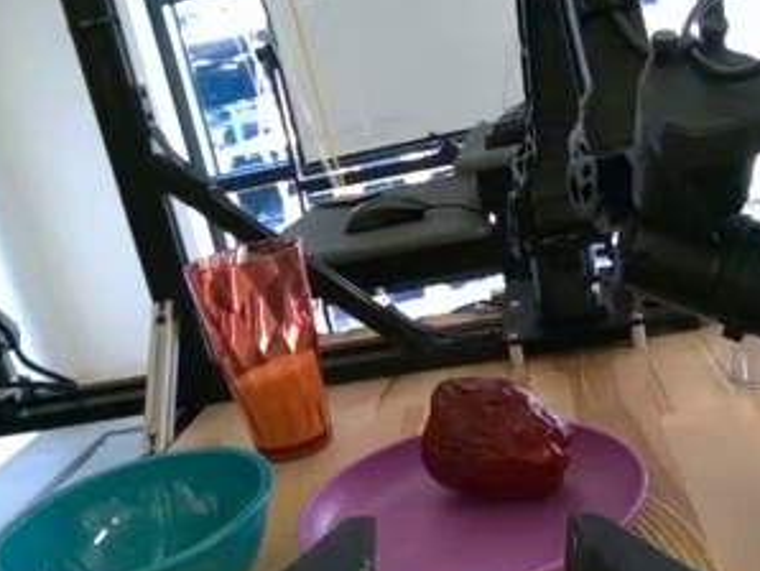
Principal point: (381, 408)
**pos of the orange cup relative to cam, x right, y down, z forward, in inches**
(-4.2, -3.6, 23.3)

